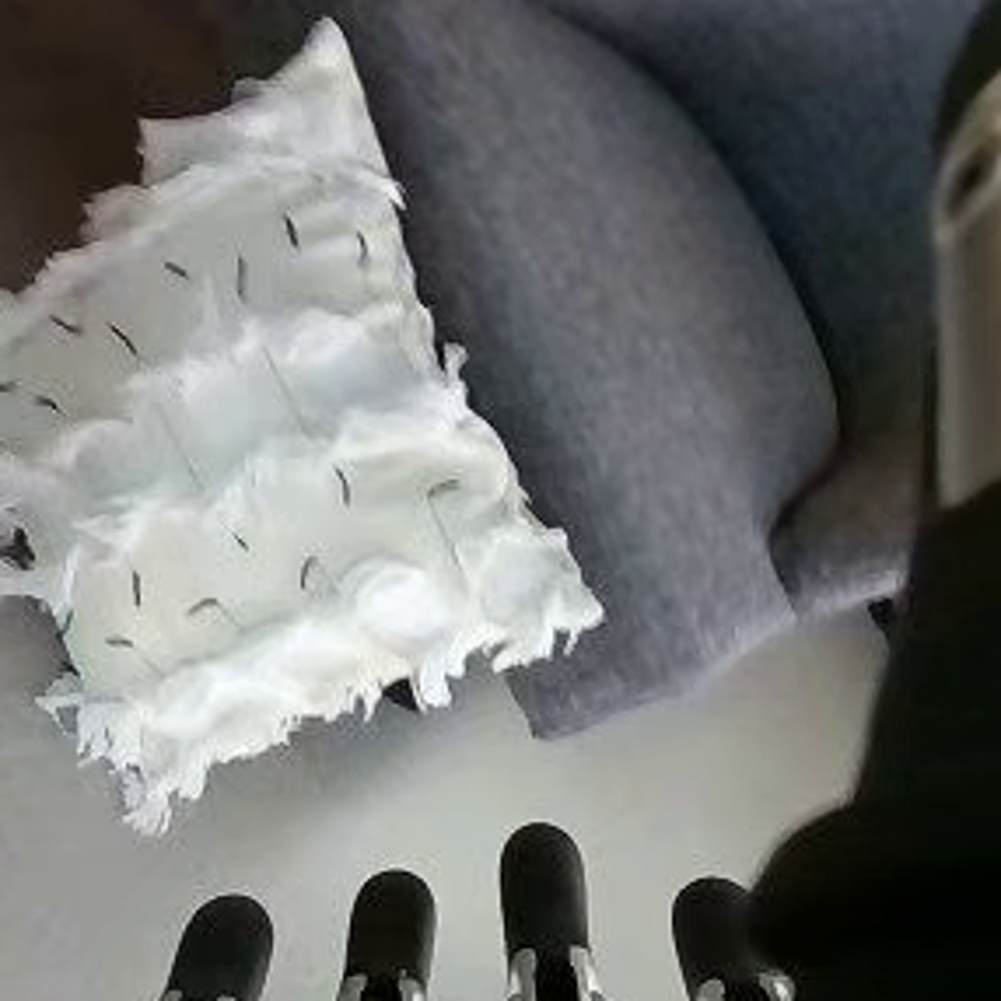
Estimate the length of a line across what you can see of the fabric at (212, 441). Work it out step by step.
True size ≈ 37.0 cm
Opposite edges: (103, 198), (335, 715)
Apparent size = sqrt((335 - 103)^2 + (715 - 198)^2) = 567 px
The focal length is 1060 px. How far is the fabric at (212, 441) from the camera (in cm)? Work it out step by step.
Distance = focal length * true size / apparent size = 1060 * 37.0 / 567 = 69.2 cm
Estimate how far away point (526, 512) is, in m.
0.69
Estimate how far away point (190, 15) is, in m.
1.16
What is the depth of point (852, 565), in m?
0.79
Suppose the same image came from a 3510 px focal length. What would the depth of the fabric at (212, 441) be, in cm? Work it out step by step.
Distance = focal length * true size / apparent size = 3510 * 37.0 / 567 = 229.0 cm
